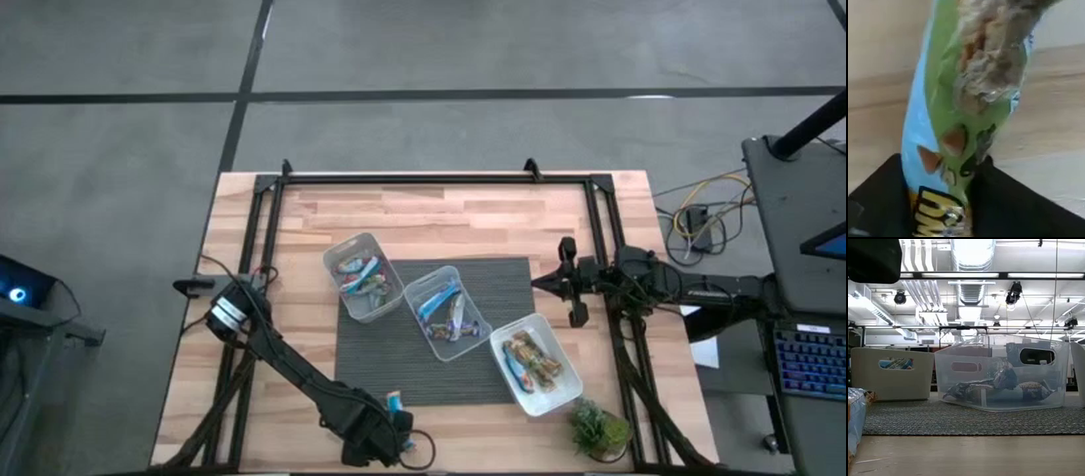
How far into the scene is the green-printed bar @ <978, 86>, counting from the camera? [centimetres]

7.6 cm

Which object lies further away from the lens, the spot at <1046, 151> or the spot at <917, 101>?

The spot at <1046, 151>

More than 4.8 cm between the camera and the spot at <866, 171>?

Yes

